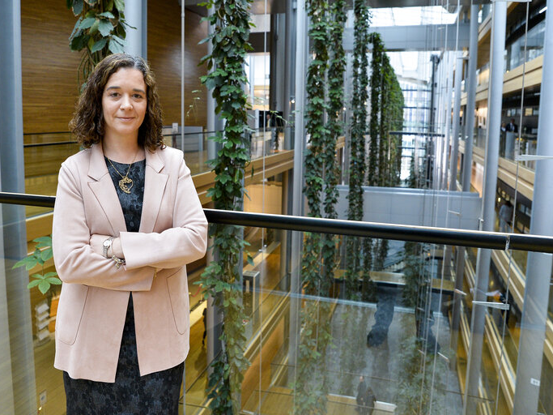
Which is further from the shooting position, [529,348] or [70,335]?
[529,348]

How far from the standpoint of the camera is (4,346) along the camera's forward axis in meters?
2.62

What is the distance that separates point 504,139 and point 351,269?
2176mm

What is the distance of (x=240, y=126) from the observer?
4349 mm

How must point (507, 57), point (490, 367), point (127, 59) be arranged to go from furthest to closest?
point (507, 57) > point (490, 367) > point (127, 59)

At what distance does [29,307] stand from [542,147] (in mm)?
4715

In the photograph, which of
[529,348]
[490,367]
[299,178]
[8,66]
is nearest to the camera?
[529,348]

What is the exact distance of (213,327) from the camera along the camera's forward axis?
2187 millimetres

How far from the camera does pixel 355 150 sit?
10.5m

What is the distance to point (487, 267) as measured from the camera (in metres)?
2.27

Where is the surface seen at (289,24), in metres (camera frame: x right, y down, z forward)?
(0.28, -3.89, 11.35)

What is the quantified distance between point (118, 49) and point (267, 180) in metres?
6.83

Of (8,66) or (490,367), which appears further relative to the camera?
(8,66)

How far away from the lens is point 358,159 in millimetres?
10494

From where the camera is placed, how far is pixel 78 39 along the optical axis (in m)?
3.06

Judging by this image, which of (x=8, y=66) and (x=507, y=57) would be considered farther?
(x=507, y=57)

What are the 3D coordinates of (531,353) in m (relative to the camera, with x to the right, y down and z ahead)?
(0.88, 0.50, 1.83)

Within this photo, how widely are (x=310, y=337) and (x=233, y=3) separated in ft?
9.61

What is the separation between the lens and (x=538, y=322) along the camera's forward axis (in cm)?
181

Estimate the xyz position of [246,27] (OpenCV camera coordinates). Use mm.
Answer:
(-242, -1448, 4302)

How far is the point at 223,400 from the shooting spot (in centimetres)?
221

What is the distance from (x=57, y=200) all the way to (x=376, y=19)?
32.4ft

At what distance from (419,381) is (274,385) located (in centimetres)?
61
